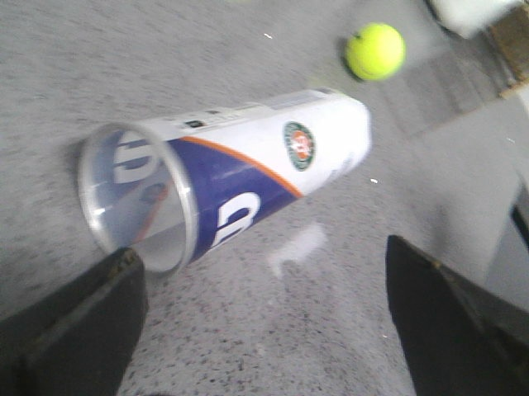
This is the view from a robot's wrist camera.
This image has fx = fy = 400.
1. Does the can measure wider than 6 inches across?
No
